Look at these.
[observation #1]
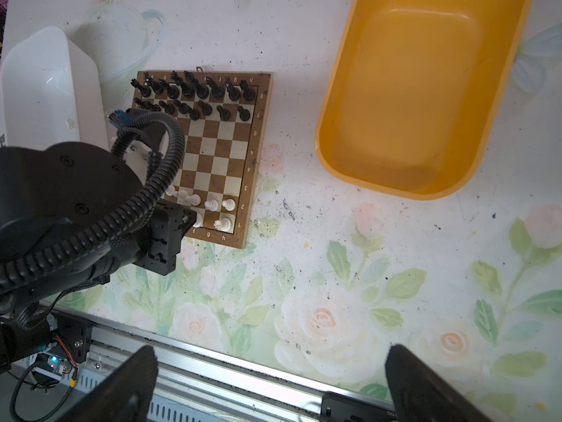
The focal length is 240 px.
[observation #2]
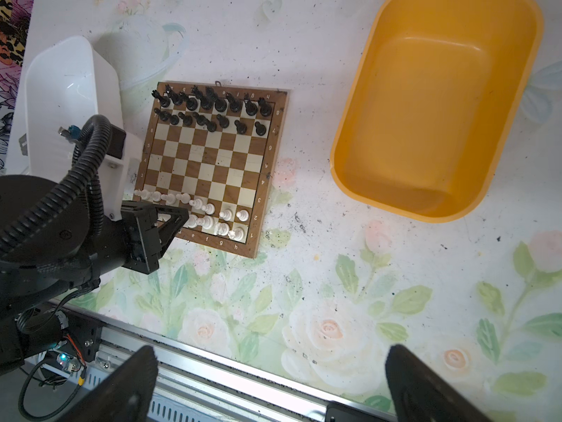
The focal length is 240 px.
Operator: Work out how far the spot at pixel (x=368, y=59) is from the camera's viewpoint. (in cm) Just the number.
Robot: 30
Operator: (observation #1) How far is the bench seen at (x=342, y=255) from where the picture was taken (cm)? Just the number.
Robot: 32
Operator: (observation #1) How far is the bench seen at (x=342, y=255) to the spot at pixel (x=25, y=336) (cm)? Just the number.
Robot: 50
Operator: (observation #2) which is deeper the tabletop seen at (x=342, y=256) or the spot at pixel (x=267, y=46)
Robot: spot at pixel (x=267, y=46)
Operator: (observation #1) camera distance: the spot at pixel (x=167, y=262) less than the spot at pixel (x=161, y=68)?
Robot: yes
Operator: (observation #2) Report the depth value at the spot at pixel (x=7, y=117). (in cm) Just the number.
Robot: 56
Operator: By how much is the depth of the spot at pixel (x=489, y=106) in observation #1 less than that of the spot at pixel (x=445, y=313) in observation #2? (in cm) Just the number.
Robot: 6
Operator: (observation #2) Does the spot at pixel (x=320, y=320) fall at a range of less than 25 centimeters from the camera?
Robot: no
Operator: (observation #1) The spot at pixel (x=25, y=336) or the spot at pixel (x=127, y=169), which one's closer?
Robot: spot at pixel (x=127, y=169)
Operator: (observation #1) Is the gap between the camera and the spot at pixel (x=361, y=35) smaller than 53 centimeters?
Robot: yes
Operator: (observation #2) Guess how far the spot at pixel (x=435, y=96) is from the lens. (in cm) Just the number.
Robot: 33
